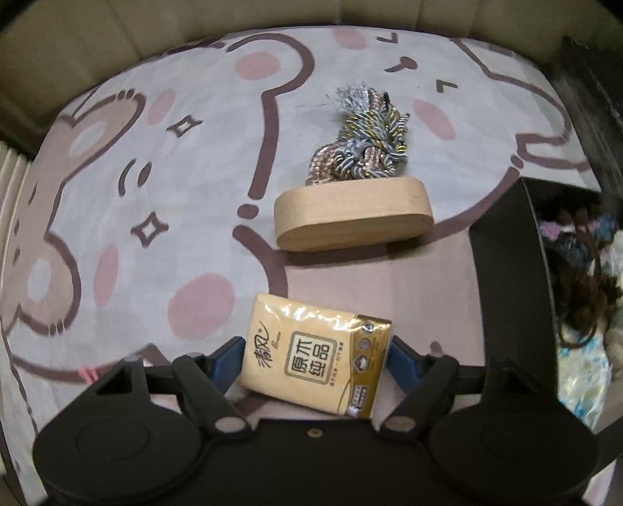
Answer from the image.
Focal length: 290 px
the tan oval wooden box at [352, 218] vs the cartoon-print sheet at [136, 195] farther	The cartoon-print sheet
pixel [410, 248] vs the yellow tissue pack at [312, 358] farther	Pixel [410, 248]
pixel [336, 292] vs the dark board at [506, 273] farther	Pixel [336, 292]
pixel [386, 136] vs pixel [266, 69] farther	Pixel [266, 69]
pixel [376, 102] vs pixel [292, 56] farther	Pixel [292, 56]
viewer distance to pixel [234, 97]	21.9 centimeters
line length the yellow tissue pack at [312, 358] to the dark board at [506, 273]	11.7 centimeters
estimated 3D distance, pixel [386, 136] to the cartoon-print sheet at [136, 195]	19.9 centimeters
